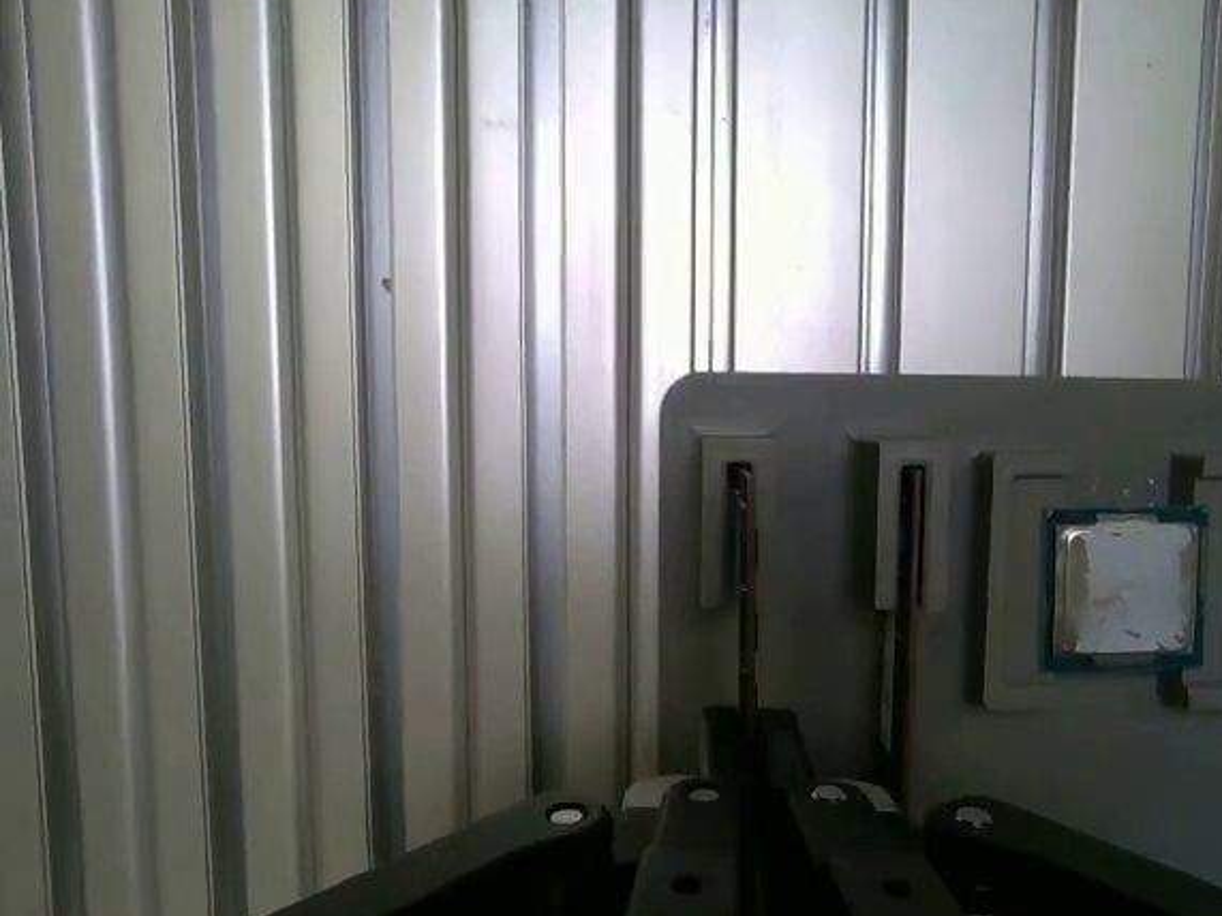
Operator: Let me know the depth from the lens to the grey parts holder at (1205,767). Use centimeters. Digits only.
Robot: 20.0
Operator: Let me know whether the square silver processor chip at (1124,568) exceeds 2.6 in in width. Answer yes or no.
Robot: No.
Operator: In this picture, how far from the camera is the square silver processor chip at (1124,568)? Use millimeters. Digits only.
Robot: 183
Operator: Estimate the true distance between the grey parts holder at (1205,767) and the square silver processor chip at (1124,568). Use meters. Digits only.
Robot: 0.059
